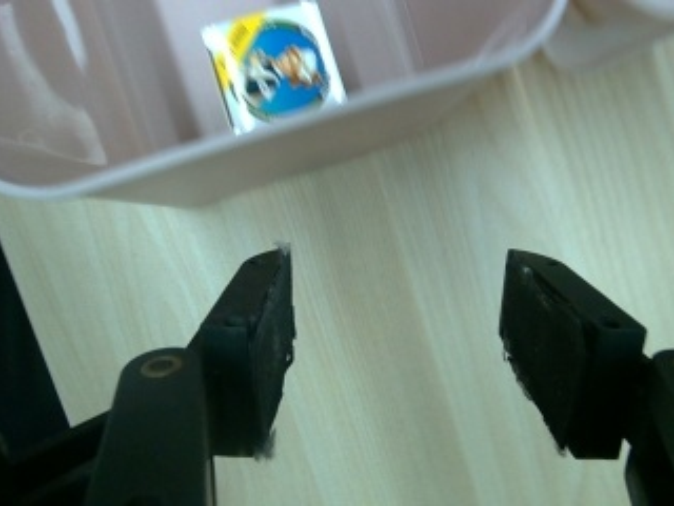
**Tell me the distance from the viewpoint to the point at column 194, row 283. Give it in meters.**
0.243 m.

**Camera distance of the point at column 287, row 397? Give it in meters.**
0.248 m.

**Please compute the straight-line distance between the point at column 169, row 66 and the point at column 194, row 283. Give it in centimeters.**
11.0 cm.

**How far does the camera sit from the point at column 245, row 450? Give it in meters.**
0.075 m.

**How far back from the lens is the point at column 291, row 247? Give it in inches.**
9.6 in.

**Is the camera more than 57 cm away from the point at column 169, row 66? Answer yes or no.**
No.

